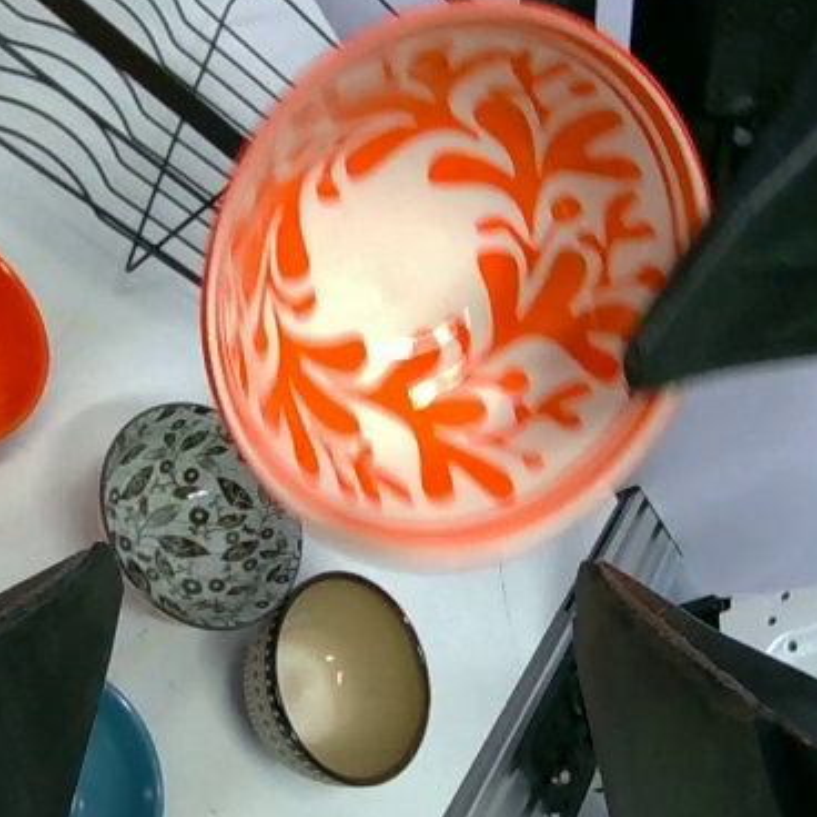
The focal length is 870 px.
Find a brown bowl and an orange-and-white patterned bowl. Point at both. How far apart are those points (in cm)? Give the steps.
Brown bowl: pixel (334, 671), depth ≈ 50.3 cm
Orange-and-white patterned bowl: pixel (458, 216), depth ≈ 20.8 cm
Offset across the image ≈ 18.2 cm
Depth offset = 50.3 - 20.8 = 29.5 cm
Straight-line distance = √(offset across the image² + depth offset²) = √(18.2² + 29.5²) = 34.7 cm
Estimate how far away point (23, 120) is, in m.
0.49
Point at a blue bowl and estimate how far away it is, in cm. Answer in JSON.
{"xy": [118, 809], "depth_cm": 37.8}
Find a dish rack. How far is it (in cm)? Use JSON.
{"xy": [220, 12], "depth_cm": 66.5}
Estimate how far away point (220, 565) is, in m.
0.47
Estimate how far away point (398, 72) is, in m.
0.17
